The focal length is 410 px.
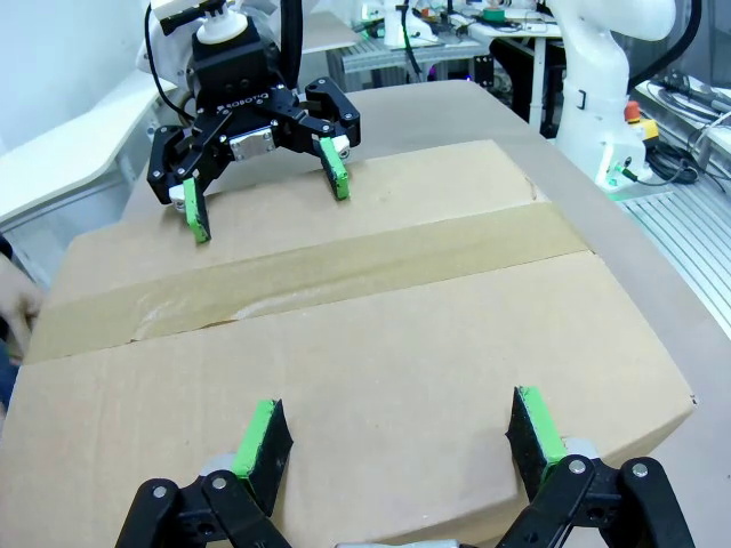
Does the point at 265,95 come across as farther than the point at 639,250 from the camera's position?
No

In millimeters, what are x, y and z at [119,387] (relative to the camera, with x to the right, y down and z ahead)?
(-113, 49, 163)

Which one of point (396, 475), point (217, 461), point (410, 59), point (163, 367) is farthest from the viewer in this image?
point (410, 59)

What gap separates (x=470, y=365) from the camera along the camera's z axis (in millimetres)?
156

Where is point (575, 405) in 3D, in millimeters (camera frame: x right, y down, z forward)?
(78, 47, 137)

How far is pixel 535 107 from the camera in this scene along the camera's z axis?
1651 millimetres

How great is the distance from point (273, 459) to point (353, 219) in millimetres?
155

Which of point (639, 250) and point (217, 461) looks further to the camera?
point (639, 250)

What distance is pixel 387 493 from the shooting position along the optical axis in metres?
0.12

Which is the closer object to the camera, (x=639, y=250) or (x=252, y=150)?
(x=252, y=150)

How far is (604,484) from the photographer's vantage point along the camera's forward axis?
0.08m

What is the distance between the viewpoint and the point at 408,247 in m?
0.22

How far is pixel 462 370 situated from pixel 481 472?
0.137ft

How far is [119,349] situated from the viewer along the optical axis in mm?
179

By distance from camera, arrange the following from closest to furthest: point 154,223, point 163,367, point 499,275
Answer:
point 163,367
point 499,275
point 154,223

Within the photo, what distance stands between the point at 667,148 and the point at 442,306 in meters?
0.86

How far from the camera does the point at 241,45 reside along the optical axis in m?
0.25

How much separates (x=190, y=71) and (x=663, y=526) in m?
0.36

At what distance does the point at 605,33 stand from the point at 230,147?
0.59 metres

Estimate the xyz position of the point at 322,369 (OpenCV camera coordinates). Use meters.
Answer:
(-0.017, 0.036, 0.162)

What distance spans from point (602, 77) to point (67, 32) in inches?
89.36

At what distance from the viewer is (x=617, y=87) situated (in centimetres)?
52.5

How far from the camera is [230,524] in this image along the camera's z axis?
3.13 inches
